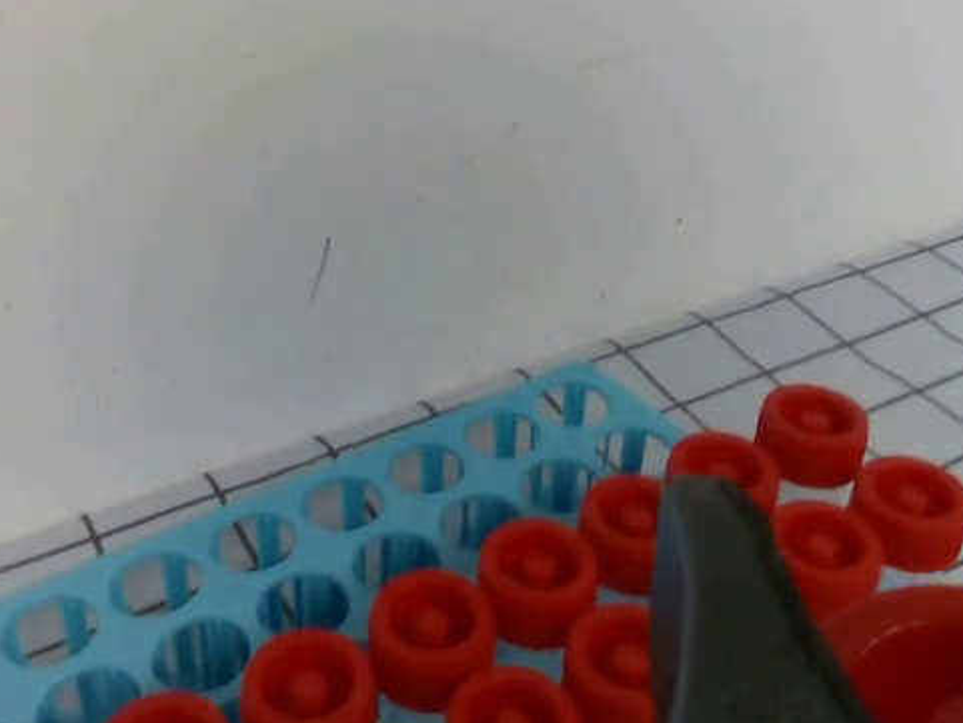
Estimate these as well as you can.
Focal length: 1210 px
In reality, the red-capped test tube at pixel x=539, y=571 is 2.8 cm wide.
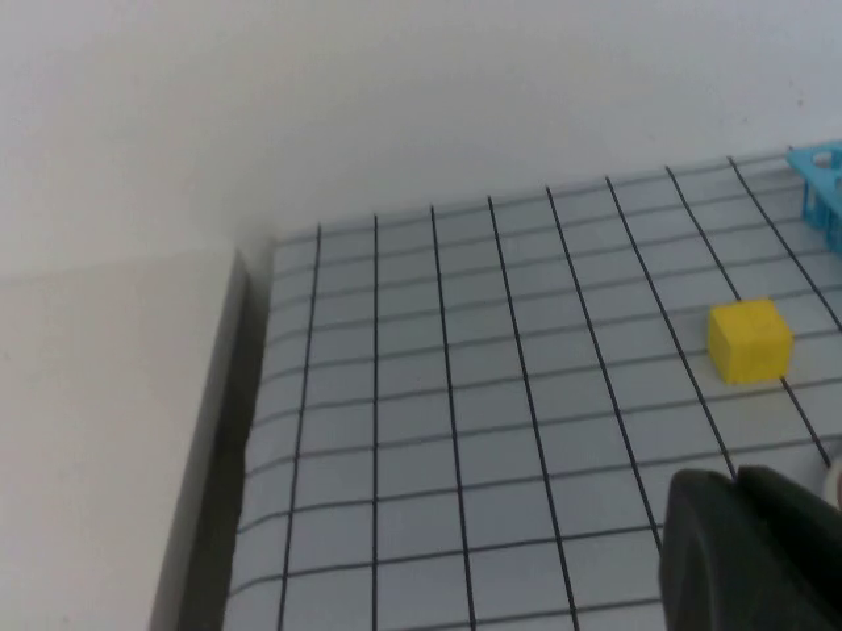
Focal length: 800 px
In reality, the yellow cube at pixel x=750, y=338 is 5.4 cm wide.
